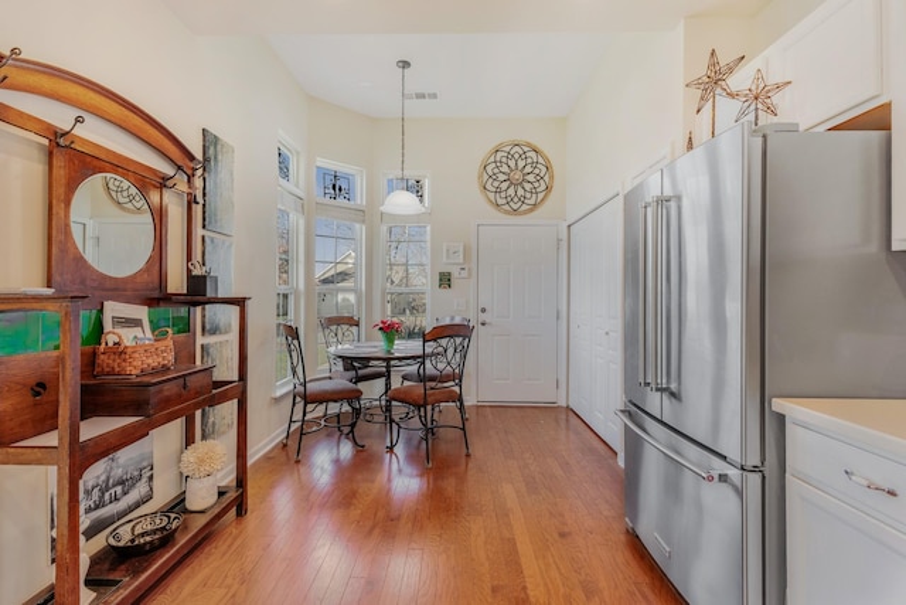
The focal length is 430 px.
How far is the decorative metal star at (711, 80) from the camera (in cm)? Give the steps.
Endpoints: (741, 55), (695, 112)
True span: about 34.7 cm
Span in the image = sqrt((741 - 695)^2 + (112 - 55)^2) = 73 px
Distance = focal length * true span / span in the image = 430 * 34.7 / 73 = 204.4 cm
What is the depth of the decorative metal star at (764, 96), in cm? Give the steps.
Endpoints: (758, 68), (737, 122)
True span: about 23.9 cm
Span in the image = sqrt((758 - 737)^2 + (122 - 68)^2) = 58 px
Distance = focal length * true span / span in the image = 430 * 23.9 / 58 = 177.2 cm
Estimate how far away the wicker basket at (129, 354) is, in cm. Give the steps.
Endpoints: (95, 355), (174, 353)
True span: about 31.2 cm
Span in the image = sqrt((174 - 95)^2 + (355 - 353)^2) = 79 px
Distance = focal length * true span / span in the image = 430 * 31.2 / 79 = 169.8 cm
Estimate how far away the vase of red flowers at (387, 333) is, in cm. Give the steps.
Endpoints: (387, 318), (387, 352)
True span: about 27.7 cm
Span in the image = 352 - 318 = 34 px
Distance = focal length * true span / span in the image = 430 * 27.7 / 34 = 350.3 cm
